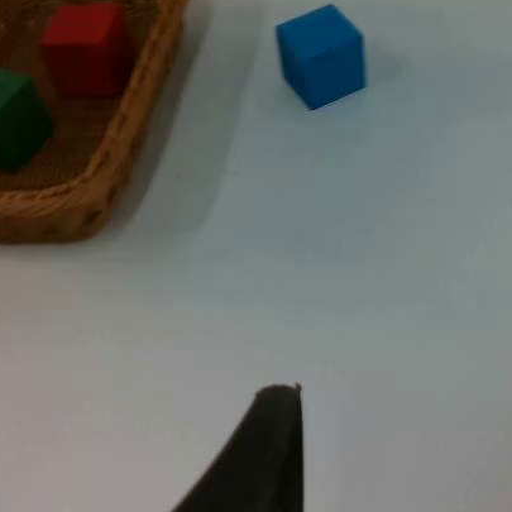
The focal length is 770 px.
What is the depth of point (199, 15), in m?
0.672
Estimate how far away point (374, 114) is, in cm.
57.3
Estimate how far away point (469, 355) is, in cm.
43.6
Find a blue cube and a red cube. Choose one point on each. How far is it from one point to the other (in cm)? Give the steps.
Blue cube: at (319, 43), depth: about 55.4 cm
Red cube: at (86, 47), depth: about 55.9 cm
Offset across the image: about 16.7 cm
Depth offset = 55.9 - 55.4 = 0.5 cm
Straight-line distance = sqrt(offset across the image^2 + depth offset^2) = sqrt(16.7^2 + 0.5^2) = 16.7 cm
